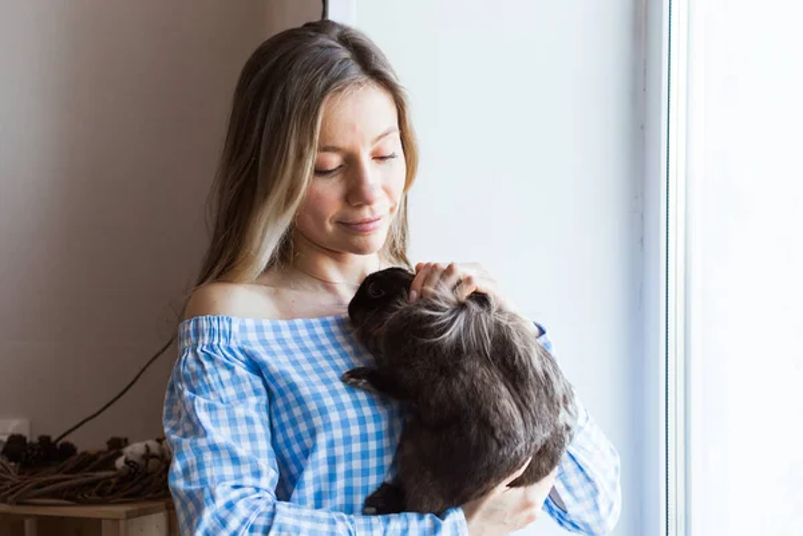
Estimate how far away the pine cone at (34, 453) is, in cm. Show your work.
Edges: (38, 437), (38, 467)
Actual size ~ 6.8 cm
Size in the image = 467 - 437 = 30 px
Focal length ~ 910 px
Depth = focal length * actual size / size in the image = 910 * 6.8 / 30 = 206.3 cm
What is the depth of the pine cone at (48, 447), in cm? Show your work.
Edges: (44, 434), (51, 462)
Actual size ~ 6.6 cm
Size in the image = sqrt((51 - 44)**2 + (462 - 434)**2) = 29 px
Depth = focal length * actual size / size in the image = 910 * 6.6 / 29 = 207.1 cm
